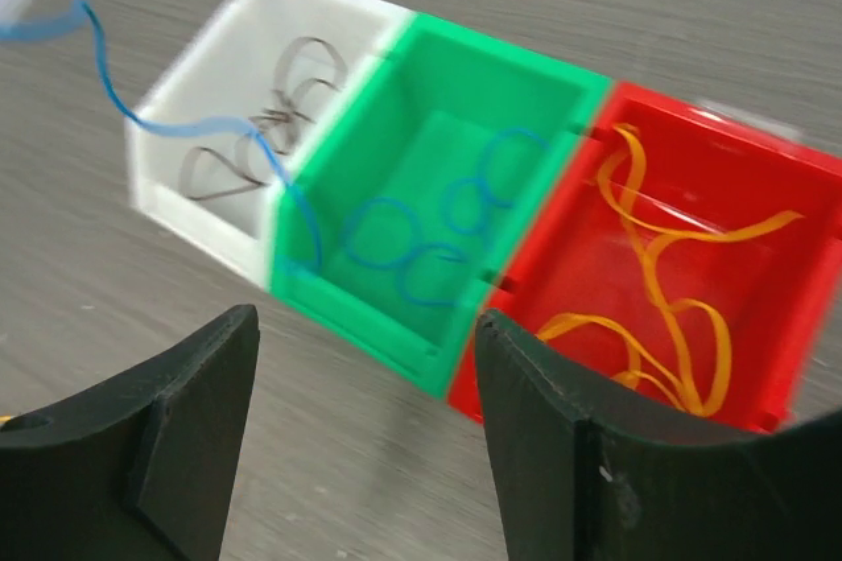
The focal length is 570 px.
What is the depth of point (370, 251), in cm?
36.3
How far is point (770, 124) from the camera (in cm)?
34.1
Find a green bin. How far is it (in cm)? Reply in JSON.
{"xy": [507, 53], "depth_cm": 30.6}
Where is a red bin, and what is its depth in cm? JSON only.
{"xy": [744, 139], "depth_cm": 26.0}
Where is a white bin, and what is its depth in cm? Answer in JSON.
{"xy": [217, 73], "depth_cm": 37.5}
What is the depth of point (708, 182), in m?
0.295
